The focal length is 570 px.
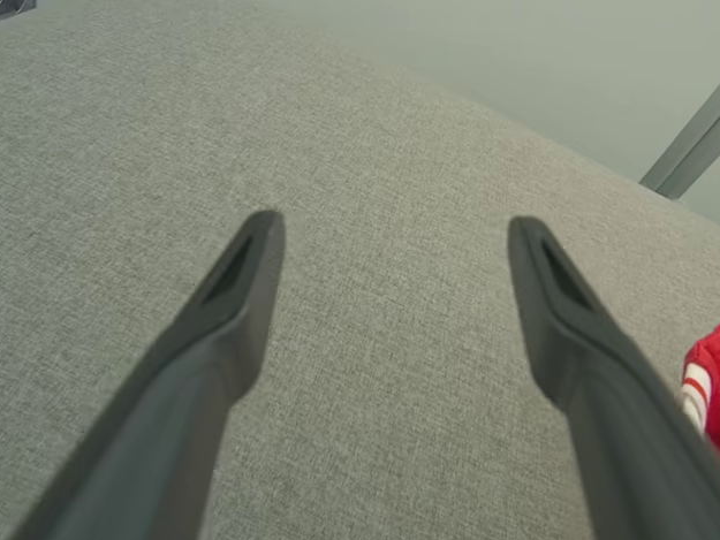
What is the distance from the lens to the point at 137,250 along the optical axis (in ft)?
0.757

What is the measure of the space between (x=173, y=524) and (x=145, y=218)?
193 mm

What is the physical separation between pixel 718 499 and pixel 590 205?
351mm

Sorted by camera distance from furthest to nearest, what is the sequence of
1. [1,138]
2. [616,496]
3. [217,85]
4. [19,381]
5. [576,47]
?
[576,47], [217,85], [1,138], [19,381], [616,496]

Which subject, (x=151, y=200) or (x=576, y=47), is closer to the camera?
(x=151, y=200)

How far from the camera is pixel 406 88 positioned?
416mm

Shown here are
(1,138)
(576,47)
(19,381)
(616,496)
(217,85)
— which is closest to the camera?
(616,496)

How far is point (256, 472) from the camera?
19.5cm

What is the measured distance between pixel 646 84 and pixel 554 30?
0.451ft

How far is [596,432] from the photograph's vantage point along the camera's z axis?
0.248ft

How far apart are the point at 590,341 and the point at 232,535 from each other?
14.3cm

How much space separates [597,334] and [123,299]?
18.0 centimetres

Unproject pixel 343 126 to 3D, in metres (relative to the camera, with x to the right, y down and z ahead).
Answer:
(-0.009, -0.088, 0.342)

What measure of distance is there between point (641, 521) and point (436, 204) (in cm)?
26.2

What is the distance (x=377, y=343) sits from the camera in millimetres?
241

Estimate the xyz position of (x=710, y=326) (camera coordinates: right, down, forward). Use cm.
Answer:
(20.7, 3.4, 33.1)

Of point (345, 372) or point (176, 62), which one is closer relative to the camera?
point (345, 372)

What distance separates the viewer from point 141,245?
232mm

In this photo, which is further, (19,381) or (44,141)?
(44,141)

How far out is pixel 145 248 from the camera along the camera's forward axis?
23.3cm

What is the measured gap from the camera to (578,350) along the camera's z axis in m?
0.082

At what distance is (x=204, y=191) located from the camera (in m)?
0.263

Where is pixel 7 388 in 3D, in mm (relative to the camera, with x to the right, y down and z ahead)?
(-111, 37, 184)
